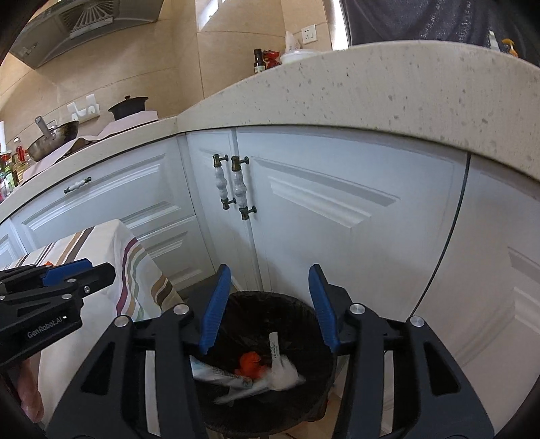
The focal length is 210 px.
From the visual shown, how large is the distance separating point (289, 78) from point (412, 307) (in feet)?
0.813

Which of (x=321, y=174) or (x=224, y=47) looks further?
(x=224, y=47)

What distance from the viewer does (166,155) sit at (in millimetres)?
626

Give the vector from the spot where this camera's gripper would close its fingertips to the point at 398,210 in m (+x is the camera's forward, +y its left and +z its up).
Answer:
(0.022, -0.106, 0.043)

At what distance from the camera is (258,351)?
0.361 meters

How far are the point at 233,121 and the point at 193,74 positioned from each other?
67.9 centimetres

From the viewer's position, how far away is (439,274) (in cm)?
12.9

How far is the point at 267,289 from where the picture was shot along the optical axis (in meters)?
0.495

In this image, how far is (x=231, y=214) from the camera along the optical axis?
19.76 inches

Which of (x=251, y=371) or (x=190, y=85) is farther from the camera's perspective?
(x=190, y=85)

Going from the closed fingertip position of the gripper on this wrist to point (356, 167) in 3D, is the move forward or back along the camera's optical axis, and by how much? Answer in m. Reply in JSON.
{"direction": "forward", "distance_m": 0.042}

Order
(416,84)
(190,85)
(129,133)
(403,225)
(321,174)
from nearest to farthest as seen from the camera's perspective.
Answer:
(416,84)
(403,225)
(321,174)
(129,133)
(190,85)

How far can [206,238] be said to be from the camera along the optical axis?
0.836 metres

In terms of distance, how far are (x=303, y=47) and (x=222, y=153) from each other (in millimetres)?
736

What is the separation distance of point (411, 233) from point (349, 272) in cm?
10.2

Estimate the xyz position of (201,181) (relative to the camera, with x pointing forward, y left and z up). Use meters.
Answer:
(0.651, 0.226, 0.119)

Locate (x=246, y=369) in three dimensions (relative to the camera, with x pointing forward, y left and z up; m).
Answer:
(0.306, 0.043, -0.277)

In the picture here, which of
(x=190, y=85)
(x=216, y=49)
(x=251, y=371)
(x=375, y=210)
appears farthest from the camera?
(x=190, y=85)

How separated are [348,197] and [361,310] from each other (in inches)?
5.55

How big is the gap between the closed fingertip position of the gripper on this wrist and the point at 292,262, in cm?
21.6

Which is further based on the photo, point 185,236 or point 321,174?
point 185,236

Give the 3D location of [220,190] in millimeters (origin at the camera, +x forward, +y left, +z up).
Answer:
(408, 99, 54)

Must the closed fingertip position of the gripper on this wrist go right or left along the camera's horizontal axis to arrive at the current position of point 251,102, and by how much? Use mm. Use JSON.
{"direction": "left", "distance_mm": 23}

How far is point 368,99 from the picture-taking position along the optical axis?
0.349ft

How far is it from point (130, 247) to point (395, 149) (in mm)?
459

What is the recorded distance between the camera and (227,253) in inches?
27.52

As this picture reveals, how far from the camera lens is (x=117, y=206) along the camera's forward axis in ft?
1.889
